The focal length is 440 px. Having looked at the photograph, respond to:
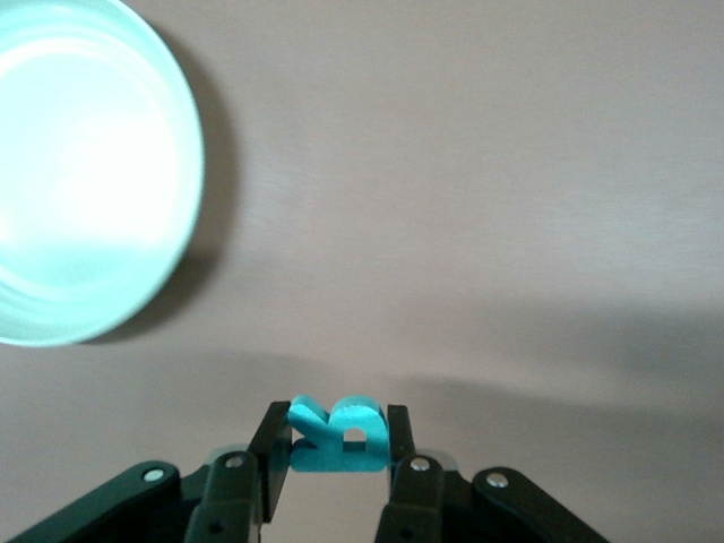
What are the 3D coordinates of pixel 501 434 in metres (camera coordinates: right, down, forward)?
(0.076, 0.089, 0.245)

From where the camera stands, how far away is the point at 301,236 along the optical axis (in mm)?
249

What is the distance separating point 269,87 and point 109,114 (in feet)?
0.31

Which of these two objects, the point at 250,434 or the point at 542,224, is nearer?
the point at 542,224

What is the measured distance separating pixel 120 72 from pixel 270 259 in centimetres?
13.6

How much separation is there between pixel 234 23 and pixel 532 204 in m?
0.19

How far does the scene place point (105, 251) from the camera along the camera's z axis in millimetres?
254

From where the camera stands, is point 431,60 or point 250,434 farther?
point 250,434

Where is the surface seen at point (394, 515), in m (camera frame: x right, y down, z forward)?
(0.006, 0.049, 0.090)

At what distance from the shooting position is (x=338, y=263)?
0.813ft

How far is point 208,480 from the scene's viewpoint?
0.11m

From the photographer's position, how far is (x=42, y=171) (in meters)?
0.26

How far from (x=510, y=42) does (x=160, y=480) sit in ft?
0.82

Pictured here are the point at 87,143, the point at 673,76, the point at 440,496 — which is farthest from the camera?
the point at 87,143

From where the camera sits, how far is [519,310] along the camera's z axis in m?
0.24

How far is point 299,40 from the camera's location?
0.24m

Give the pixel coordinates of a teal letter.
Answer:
[337,431]

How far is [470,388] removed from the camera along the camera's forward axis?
0.804 feet
